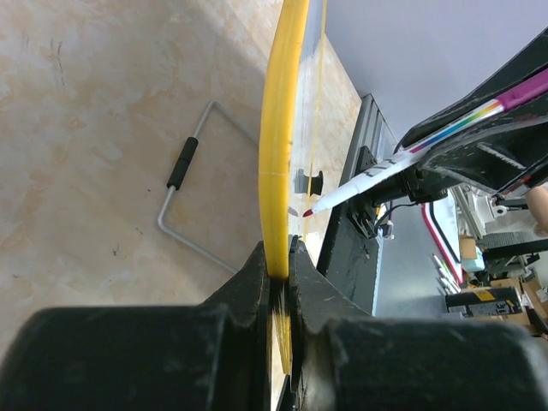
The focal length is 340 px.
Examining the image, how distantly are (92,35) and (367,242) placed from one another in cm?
43.9

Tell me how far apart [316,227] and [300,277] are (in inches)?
13.26

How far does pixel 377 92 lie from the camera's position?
2.530ft

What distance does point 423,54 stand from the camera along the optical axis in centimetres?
69.3

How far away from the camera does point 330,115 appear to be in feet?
1.87

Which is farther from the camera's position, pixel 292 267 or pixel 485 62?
pixel 485 62

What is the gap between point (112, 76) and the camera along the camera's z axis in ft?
0.82

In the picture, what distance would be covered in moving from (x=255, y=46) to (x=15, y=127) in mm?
314

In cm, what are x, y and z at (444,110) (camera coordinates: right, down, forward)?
(9.5, -5.4, 19.0)

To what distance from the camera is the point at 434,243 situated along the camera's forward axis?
88.2cm

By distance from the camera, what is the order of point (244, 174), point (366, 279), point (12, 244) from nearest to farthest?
point (12, 244)
point (244, 174)
point (366, 279)

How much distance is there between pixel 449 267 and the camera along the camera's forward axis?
35.34 inches

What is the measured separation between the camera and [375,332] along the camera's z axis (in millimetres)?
32

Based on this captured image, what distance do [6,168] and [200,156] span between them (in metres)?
0.14

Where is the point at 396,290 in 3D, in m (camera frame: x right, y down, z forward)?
(0.207, 0.148, 0.582)

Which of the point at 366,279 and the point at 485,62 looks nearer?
the point at 366,279

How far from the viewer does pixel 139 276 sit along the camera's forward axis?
0.23 m
